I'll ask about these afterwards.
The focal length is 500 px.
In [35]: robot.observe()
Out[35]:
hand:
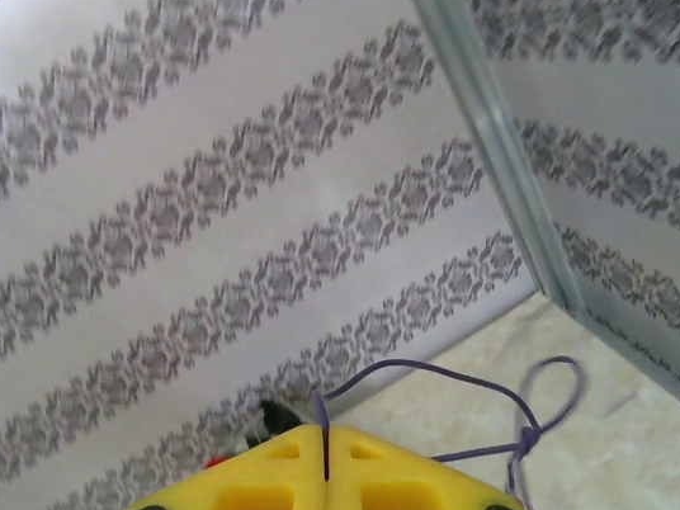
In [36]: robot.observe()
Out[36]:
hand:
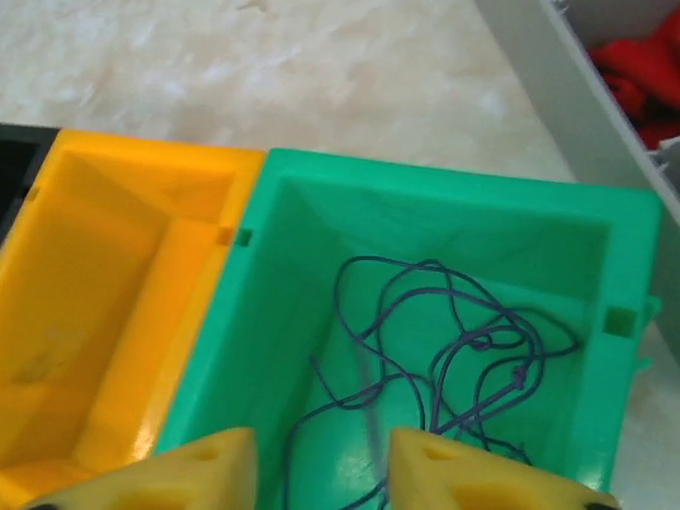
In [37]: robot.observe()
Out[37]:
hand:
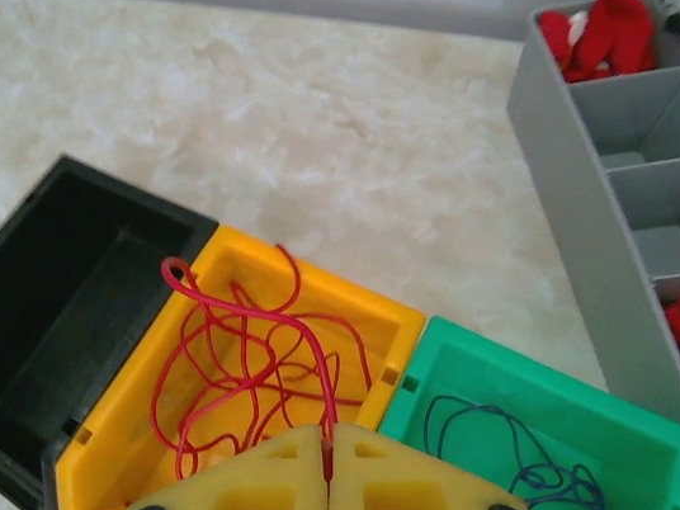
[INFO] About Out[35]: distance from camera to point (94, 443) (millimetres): 601
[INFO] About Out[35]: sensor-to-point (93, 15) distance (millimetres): 438
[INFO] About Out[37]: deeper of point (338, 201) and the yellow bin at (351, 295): point (338, 201)
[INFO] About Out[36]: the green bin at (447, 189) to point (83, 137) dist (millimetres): 167
